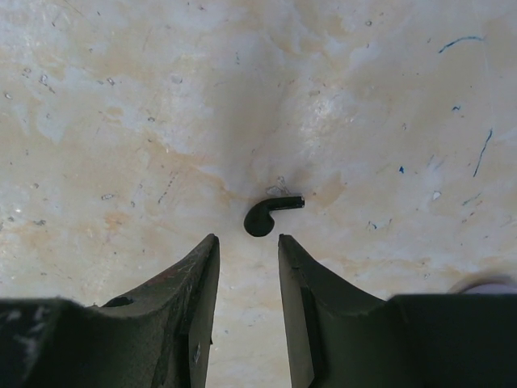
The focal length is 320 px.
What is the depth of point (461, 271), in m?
0.189
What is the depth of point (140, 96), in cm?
13.8
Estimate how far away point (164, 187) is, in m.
0.159
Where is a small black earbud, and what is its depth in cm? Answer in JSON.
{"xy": [266, 215], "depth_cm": 16.3}
